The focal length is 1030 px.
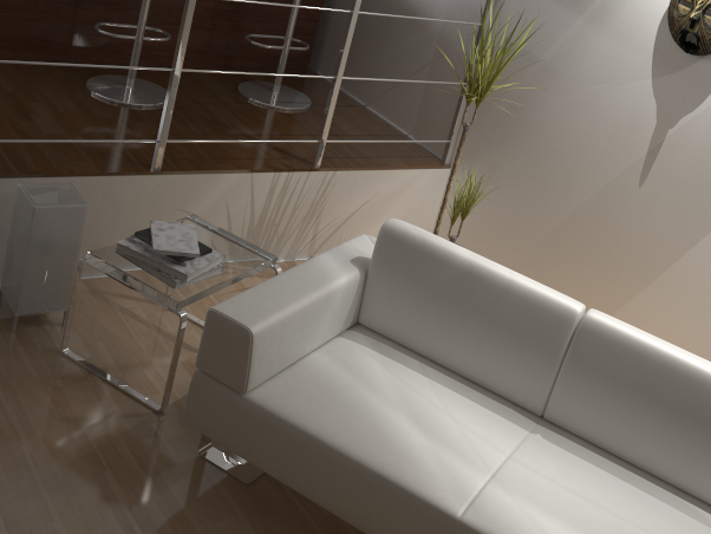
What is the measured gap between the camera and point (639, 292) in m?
4.16

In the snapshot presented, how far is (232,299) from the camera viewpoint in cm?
313

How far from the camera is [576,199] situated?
4.39 m

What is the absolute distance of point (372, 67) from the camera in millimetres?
5488

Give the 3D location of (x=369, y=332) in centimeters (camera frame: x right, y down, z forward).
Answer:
(5, 21, 353)

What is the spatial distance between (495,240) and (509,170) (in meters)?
0.34

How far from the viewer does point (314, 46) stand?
19.4 feet

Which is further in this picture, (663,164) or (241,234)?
(241,234)

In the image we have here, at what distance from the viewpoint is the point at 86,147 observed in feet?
13.7

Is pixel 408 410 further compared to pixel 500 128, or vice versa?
pixel 500 128

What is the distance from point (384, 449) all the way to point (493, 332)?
1.87 feet

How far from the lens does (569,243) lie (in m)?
4.44

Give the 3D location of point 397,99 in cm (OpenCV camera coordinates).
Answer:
(21, -86, 533)

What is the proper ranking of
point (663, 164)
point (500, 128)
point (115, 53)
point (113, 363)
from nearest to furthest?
point (113, 363) < point (663, 164) < point (500, 128) < point (115, 53)

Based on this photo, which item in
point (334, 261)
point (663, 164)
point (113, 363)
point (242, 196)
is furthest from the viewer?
point (242, 196)

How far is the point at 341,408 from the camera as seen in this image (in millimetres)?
3100

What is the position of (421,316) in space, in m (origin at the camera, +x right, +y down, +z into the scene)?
(0.21, 0.15, 3.43)

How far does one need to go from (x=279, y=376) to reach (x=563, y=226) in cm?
176

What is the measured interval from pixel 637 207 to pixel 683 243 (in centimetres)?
26

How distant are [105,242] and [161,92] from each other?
1.04 meters

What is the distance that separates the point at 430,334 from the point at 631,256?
1.18m

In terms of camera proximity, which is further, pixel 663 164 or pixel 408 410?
pixel 663 164

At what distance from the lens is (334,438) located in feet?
9.81
